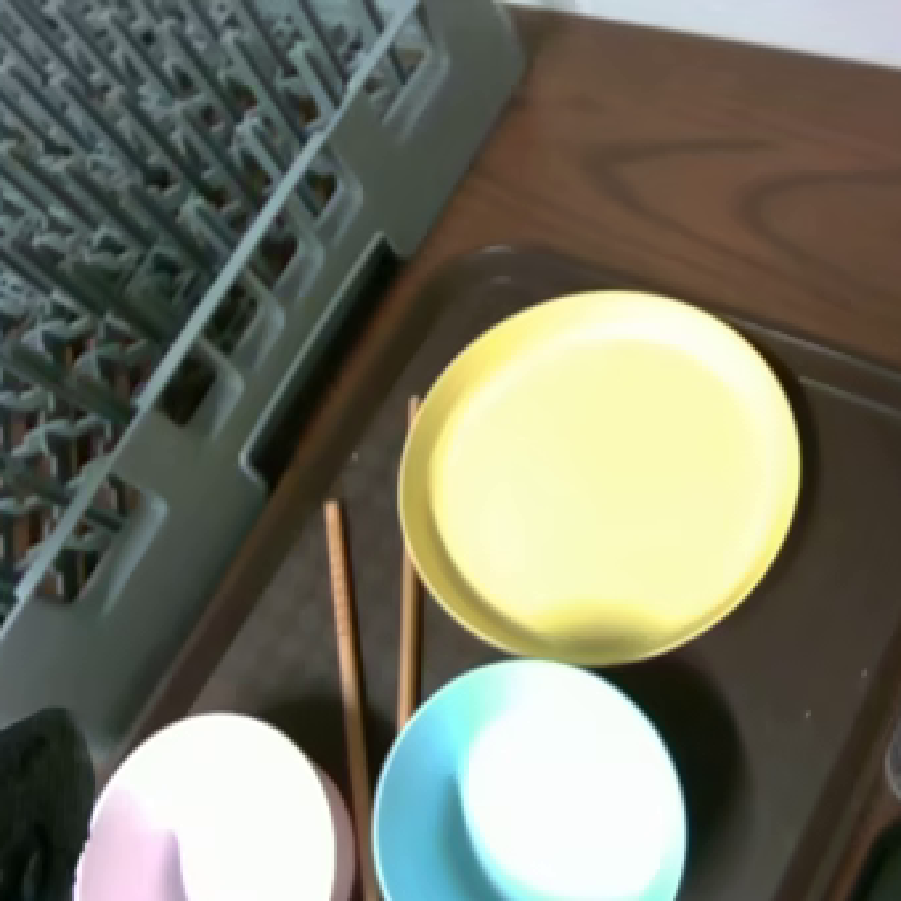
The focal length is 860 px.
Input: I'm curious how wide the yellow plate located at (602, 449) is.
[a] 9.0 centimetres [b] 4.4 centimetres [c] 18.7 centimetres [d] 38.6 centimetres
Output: c
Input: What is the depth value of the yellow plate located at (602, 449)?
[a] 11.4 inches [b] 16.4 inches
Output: b
